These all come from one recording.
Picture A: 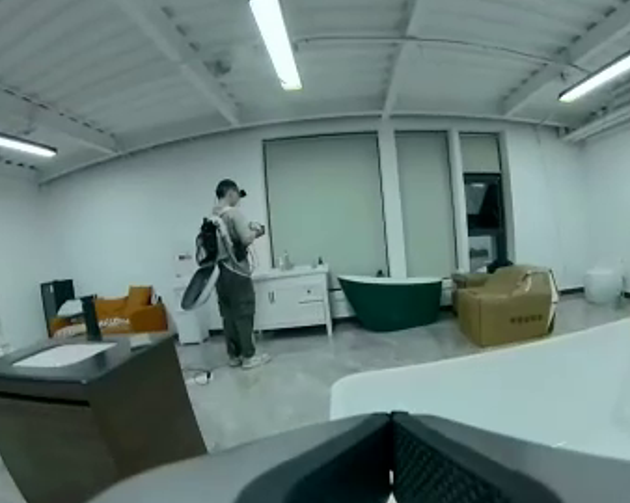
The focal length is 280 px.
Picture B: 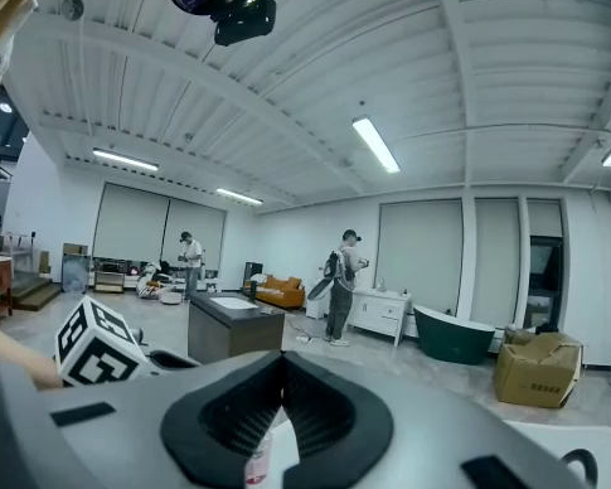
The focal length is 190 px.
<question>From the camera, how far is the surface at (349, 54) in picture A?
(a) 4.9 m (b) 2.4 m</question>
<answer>b</answer>
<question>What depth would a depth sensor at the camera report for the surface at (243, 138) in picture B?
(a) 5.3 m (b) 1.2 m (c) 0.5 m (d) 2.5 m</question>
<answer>d</answer>
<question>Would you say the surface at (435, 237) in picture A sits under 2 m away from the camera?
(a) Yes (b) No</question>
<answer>b</answer>
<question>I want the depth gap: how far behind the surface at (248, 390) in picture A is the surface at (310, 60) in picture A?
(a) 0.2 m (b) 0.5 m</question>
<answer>b</answer>
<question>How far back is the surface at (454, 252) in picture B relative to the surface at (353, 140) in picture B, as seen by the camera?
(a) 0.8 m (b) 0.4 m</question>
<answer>b</answer>
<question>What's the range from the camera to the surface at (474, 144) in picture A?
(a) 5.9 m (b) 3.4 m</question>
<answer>b</answer>
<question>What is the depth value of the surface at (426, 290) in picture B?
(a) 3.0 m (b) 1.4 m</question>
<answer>a</answer>
